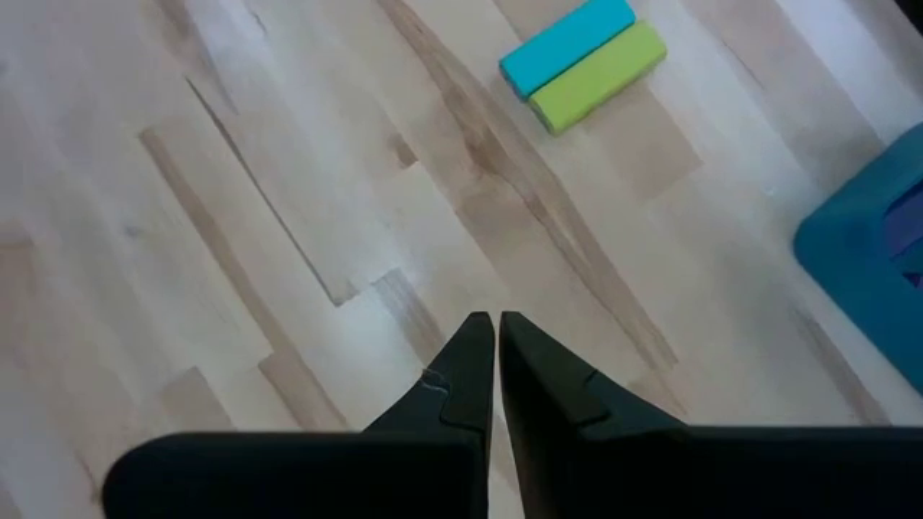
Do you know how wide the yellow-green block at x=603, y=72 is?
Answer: 25mm
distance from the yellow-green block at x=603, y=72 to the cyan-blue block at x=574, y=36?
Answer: My estimate is 26mm.
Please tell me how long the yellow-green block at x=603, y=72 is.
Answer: Looks like 79mm.
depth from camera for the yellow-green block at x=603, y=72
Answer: I'd say 254mm.
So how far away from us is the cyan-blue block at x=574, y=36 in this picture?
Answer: I'd say 256mm.
